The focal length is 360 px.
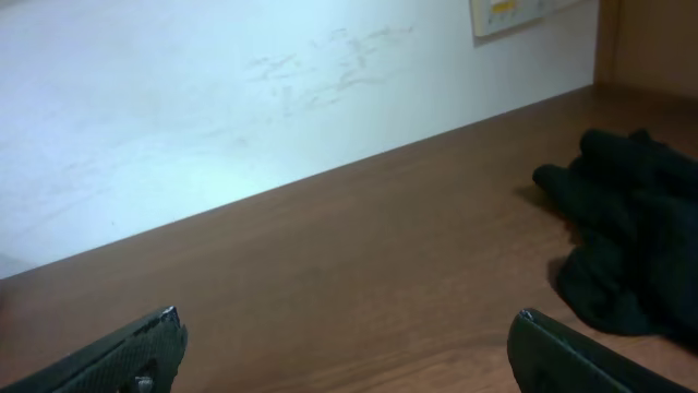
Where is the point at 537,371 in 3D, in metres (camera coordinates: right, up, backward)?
(0.045, -0.042, -0.083)

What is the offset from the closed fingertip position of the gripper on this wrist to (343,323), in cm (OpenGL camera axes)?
(-0.2, -8.3, -23.0)

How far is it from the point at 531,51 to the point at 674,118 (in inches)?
9.03

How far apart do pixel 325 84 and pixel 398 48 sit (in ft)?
0.428

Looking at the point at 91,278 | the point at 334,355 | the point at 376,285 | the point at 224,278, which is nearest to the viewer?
the point at 334,355

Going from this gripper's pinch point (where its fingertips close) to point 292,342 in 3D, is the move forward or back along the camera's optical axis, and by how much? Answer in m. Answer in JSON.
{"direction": "forward", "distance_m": 0.227}

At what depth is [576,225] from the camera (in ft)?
1.139

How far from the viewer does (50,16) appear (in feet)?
1.560

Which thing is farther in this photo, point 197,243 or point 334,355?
point 197,243

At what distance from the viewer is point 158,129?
0.560 meters

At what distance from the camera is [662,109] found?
19.77 inches

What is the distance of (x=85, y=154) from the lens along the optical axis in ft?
1.831

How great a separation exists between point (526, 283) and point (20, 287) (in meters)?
0.752

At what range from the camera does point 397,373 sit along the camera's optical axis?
0.879 feet

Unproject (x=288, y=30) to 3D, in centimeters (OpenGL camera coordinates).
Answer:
(-8.6, 24.8, -53.0)

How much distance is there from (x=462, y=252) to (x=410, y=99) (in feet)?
1.084

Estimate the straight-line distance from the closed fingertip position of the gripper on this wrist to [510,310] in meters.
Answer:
0.242

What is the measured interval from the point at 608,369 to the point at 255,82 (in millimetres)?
565

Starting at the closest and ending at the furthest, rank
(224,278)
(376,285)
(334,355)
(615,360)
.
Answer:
(615,360) → (334,355) → (376,285) → (224,278)

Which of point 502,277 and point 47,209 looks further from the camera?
point 47,209

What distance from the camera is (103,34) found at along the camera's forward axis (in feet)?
1.618

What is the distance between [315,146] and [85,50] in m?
0.360

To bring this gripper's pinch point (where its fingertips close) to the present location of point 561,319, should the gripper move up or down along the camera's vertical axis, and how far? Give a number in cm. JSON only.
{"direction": "down", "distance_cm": 6.0}

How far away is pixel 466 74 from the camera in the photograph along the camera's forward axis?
60.2cm

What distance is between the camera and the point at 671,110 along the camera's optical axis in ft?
1.616

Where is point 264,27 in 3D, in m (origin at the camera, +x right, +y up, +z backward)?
(-0.121, 0.248, -0.523)

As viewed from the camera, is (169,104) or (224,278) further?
(169,104)
